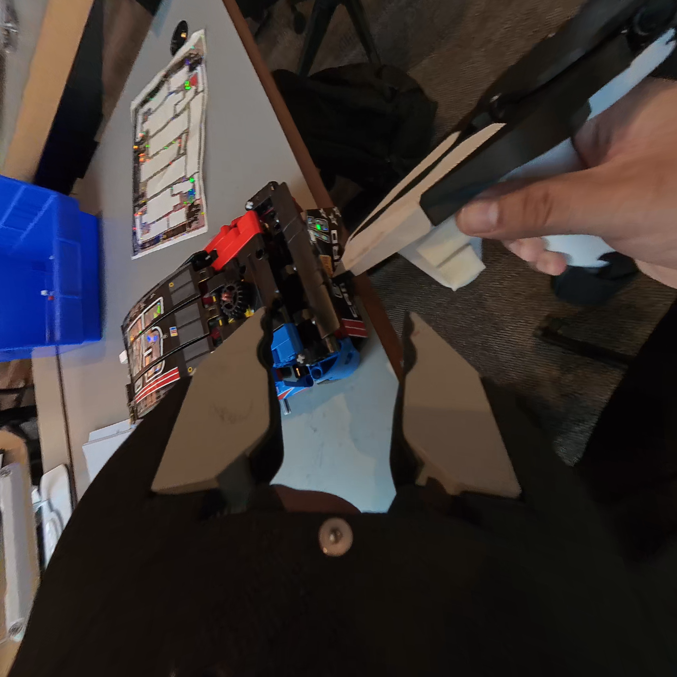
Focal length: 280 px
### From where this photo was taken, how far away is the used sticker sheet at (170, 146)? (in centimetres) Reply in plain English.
Roughly 31 cm from the viewpoint.

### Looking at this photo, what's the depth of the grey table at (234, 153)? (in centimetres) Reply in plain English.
Looks like 25 cm.

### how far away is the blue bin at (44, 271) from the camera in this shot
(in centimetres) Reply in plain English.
That's 56 cm.

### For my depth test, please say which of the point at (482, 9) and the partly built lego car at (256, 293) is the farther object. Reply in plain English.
the point at (482, 9)

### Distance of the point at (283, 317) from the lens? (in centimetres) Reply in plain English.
It's about 14 cm away.

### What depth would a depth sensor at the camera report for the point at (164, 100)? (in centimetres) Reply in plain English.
The point at (164, 100) sits about 32 cm away.

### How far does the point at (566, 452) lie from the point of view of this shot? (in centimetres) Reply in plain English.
Roughly 65 cm from the viewpoint.

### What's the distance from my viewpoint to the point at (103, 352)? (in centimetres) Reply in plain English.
Roughly 40 cm from the viewpoint.

